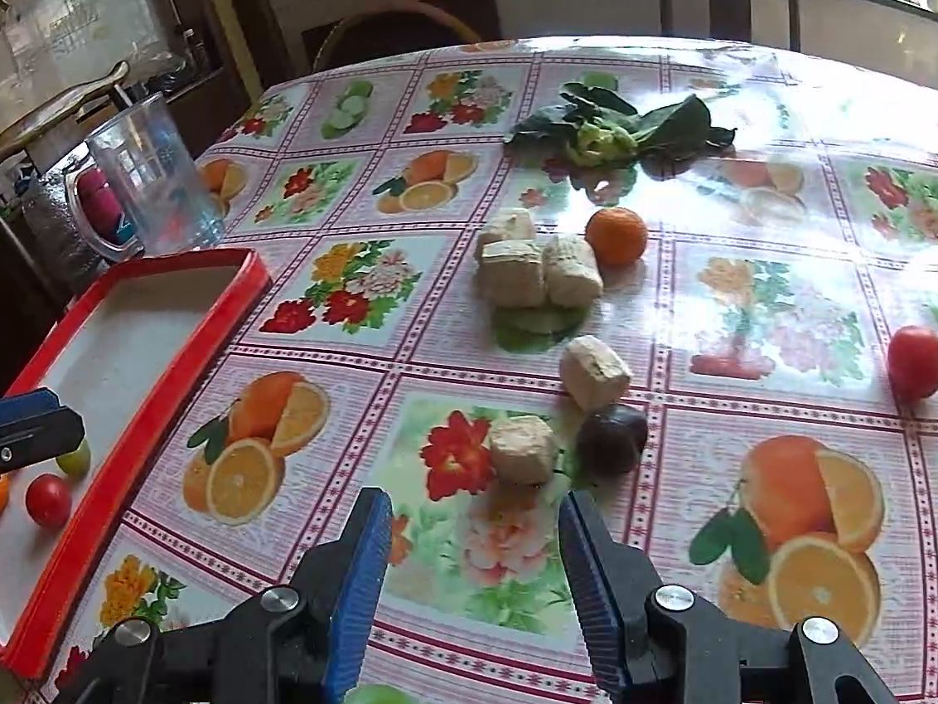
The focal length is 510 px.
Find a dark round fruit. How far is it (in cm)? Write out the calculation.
Pixel: (612, 438)
Edge pixels: (611, 405), (611, 476)
Size in the image = 476 − 405 = 71 px
Actual size ≈ 2.6 cm
Distance = focal length × actual size / size in the image = 510 × 2.6 / 71 = 18.7 cm
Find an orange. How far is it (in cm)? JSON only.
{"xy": [244, 483], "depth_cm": 22.1}
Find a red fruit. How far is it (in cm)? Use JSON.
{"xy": [906, 374], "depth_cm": 16.6}
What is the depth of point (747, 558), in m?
0.15
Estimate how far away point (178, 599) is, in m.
0.18
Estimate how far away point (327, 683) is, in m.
0.06
